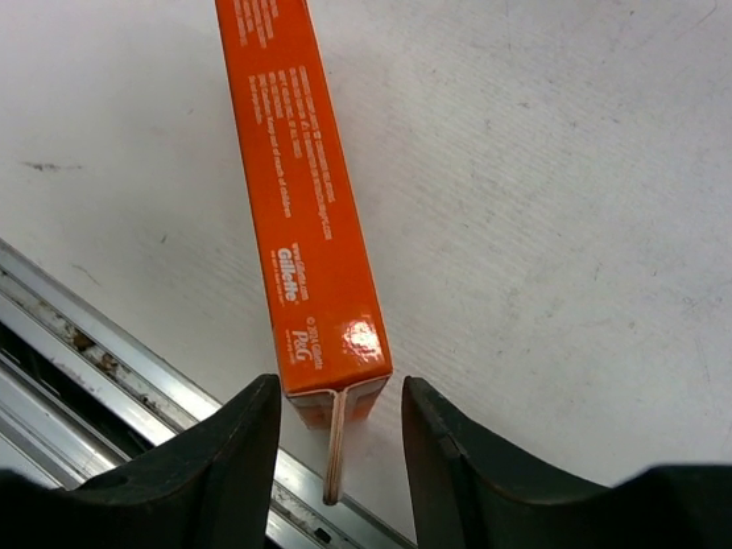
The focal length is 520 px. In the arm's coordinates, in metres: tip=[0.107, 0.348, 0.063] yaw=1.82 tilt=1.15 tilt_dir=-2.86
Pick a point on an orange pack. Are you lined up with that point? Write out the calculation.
Orange pack: at (334, 356)
Spot straight below the gripper: (331, 380)
Offset right in the picture ≈ 0.003 m
Offset up in the picture ≈ 0.002 m
Picture right, in the arm's axes = (cos(yaw), sin(yaw)) = (cos(1.82), sin(1.82)) = (-0.247, 0.969)
Picture up, in the arm's axes = (-sin(yaw), cos(yaw)) = (-0.969, -0.247)
Move = offset right × picture right + offset up × picture up = 0.003 × (-0.247, 0.969) + 0.002 × (-0.969, -0.247) = (-0.003, 0.002) m
Goal = tip + move = (0.107, 0.348) + (-0.003, 0.002) = (0.104, 0.350) m
Distance to move = √((-0.003)² + 0.002²) = 0.004 m
Lined up (within 0.02 m)? 0.004 < 0.02, so yes
